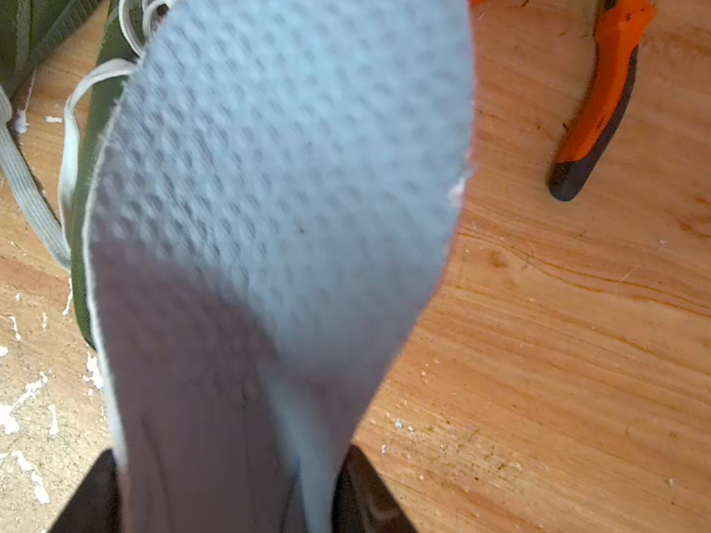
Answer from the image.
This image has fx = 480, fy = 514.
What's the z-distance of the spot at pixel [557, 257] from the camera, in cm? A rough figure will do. 29
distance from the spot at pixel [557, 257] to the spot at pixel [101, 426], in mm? 261
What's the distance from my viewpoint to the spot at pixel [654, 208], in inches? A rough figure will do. 12
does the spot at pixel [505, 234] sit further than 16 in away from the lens No.
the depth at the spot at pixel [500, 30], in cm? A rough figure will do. 29
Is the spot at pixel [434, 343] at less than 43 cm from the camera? Yes.
